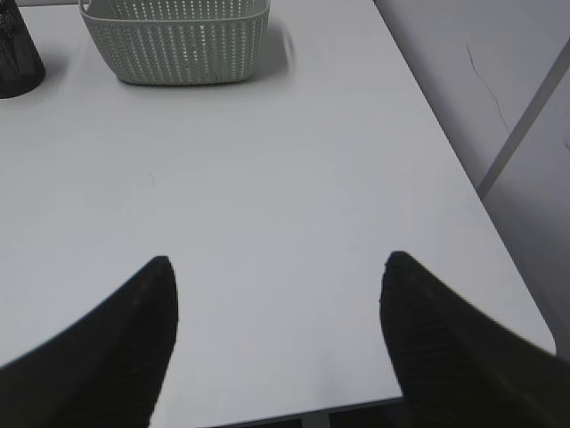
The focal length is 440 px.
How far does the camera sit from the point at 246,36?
46.3 cm

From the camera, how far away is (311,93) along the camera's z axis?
1.669 feet

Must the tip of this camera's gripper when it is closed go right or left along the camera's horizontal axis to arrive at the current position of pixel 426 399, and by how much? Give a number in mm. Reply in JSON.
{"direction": "right", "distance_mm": 31}

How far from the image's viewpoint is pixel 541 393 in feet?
0.201

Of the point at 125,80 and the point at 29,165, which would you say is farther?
the point at 125,80

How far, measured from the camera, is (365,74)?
0.533 metres

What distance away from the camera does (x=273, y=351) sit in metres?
0.326

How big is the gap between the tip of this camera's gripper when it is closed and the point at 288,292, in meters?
0.239

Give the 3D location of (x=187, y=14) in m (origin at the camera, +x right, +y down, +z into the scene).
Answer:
(-0.127, -0.235, 0.565)

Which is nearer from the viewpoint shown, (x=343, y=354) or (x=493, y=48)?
(x=343, y=354)

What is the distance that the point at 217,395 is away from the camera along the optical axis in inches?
12.06

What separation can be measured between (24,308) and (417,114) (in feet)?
1.375

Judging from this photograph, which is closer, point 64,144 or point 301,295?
point 301,295

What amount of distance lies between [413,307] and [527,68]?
346 millimetres

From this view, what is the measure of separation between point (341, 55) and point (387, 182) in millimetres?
209

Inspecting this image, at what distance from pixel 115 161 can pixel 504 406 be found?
0.427 meters

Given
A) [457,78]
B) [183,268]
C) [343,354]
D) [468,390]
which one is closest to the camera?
[468,390]

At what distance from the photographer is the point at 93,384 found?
7.0 cm

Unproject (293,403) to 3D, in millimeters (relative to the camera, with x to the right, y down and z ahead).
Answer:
(5, 142, 305)

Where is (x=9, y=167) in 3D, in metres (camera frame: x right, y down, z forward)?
(-0.266, -0.030, 0.424)

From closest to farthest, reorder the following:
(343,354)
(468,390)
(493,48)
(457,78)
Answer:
1. (468,390)
2. (343,354)
3. (493,48)
4. (457,78)

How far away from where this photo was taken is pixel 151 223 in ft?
1.281

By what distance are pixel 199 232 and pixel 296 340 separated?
0.126 meters

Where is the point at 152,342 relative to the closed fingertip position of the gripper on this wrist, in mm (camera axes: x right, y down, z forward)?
(-29, 7, -22)

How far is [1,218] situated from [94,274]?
0.109 m

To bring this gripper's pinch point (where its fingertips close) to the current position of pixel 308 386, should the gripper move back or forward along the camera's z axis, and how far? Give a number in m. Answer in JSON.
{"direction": "forward", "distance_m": 0.191}

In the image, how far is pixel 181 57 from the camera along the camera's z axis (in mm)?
470
